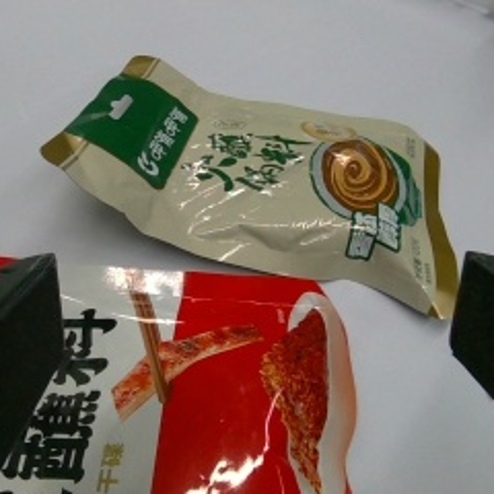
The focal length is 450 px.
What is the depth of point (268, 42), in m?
0.315
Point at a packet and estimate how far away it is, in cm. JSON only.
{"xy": [285, 190], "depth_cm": 20.1}
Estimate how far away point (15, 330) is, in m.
0.075
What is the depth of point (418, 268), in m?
0.180
